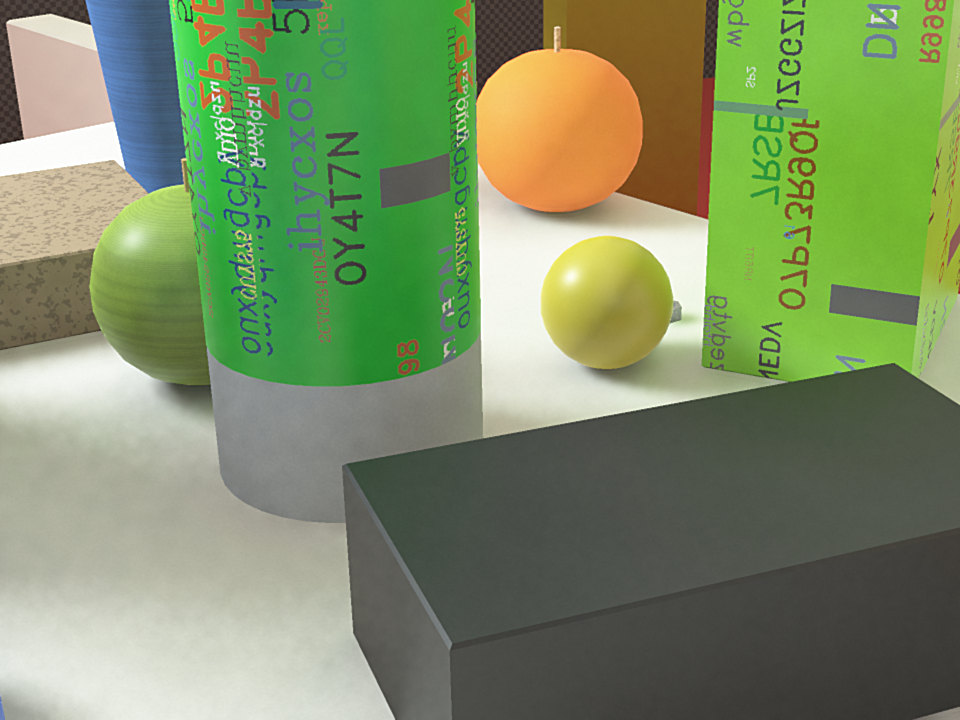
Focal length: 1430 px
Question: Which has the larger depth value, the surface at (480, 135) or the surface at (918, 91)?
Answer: the surface at (480, 135)

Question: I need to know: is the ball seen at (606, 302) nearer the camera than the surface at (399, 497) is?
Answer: no

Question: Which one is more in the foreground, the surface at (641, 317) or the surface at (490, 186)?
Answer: the surface at (641, 317)

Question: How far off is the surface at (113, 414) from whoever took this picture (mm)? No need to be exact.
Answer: 440 mm

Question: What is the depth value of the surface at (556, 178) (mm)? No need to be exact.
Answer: 580 mm

